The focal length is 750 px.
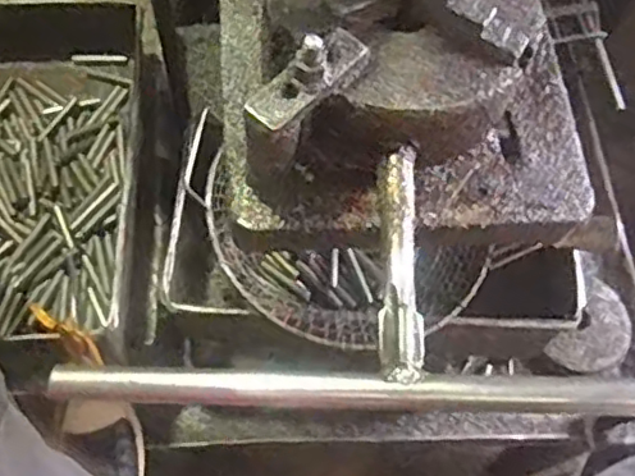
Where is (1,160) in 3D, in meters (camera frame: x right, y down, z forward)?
(-0.398, -0.098, 0.918)

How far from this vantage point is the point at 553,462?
1.426m

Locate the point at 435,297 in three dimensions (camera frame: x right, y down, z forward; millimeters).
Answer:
(127, 63, 842)

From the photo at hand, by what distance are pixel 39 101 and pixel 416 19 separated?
65.1 centimetres

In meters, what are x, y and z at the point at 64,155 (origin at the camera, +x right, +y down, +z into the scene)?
(-0.325, -0.106, 0.937)

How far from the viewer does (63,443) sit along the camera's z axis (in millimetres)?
918

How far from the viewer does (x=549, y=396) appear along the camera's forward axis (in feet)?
1.508

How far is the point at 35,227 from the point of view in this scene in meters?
0.879

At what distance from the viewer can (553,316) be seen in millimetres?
864

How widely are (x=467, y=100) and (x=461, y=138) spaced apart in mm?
41

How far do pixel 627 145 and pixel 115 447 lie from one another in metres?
1.107

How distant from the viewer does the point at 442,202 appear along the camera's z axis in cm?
55.4

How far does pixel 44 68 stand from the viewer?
3.385 ft

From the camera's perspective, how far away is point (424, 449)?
4.744 feet

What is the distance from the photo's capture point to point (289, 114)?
1.533ft

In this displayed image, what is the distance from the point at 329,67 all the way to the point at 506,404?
23.0 centimetres

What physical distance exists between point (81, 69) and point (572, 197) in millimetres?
731
